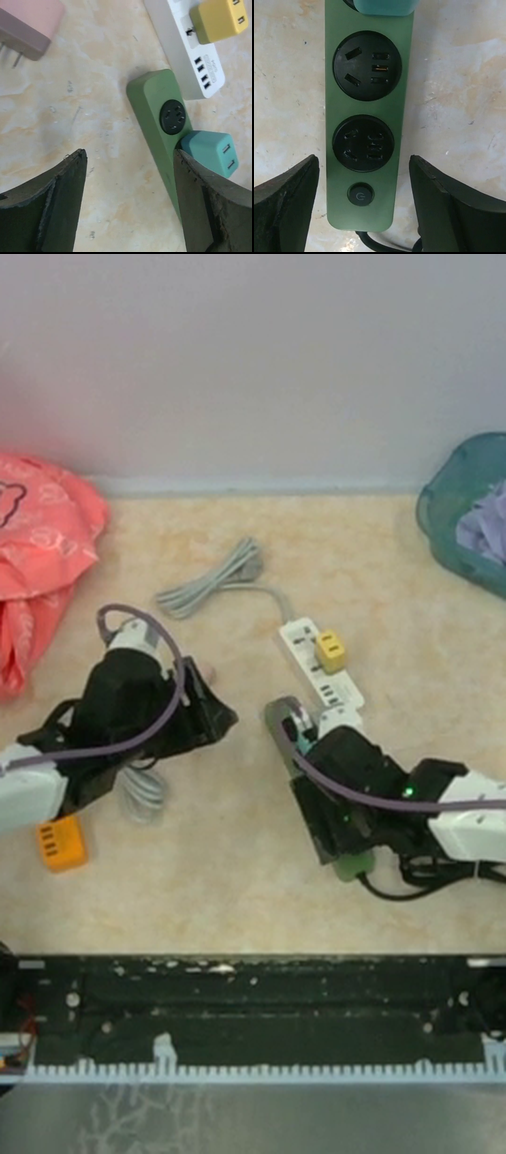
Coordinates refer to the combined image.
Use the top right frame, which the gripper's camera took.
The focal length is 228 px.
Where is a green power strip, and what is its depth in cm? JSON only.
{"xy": [367, 132], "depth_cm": 13.1}
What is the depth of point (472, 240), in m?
0.062
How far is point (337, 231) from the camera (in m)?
0.194
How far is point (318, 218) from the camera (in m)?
0.190
